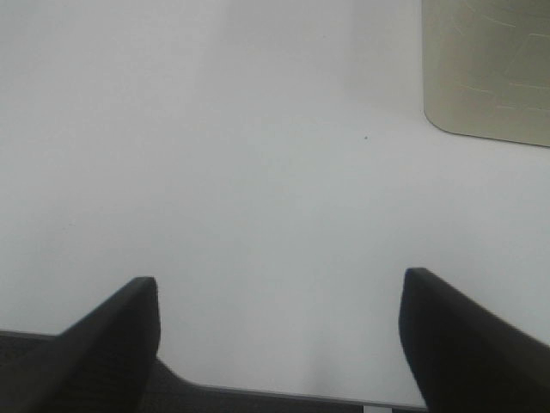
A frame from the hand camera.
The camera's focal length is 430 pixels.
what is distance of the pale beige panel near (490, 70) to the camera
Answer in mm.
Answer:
369 mm or so.
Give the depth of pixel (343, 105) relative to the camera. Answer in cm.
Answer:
Close to 46.7 cm.
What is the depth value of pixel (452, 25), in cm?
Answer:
37.3 cm, roughly.
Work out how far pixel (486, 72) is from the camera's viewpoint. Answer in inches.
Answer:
Roughly 14.6 in from the viewpoint.
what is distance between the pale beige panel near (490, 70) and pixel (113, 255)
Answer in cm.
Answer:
About 35.6 cm apart.
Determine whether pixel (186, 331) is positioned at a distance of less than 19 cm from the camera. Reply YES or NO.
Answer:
NO.
